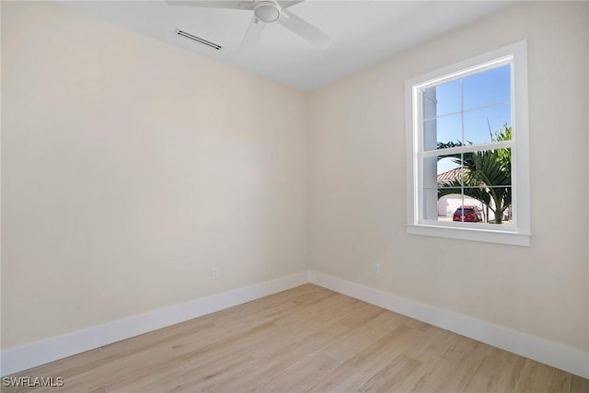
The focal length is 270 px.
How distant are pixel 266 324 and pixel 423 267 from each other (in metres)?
1.68

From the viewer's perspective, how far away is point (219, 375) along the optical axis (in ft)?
6.32

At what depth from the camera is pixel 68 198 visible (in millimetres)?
2193

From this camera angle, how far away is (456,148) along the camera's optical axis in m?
2.62

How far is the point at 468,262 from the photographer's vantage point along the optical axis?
2430 millimetres

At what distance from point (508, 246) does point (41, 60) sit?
3.97m

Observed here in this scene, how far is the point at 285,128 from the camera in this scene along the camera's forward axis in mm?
3746

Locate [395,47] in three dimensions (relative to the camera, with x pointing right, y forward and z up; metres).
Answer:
(1.03, 2.78, 1.53)

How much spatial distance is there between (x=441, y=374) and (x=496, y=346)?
695 millimetres

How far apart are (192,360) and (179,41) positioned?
2.86 m

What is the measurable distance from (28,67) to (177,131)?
44.2 inches

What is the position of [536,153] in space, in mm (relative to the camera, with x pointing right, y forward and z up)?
(1856, 2082, 332)

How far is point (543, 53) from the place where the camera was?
2041mm

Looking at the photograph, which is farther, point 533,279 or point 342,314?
point 342,314

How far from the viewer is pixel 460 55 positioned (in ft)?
8.15

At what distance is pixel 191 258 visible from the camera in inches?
113

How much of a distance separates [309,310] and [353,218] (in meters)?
1.21

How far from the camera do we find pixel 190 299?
2842mm

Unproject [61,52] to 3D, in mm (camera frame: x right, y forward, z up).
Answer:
(-1863, 2164, 1154)

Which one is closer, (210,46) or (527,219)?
(527,219)
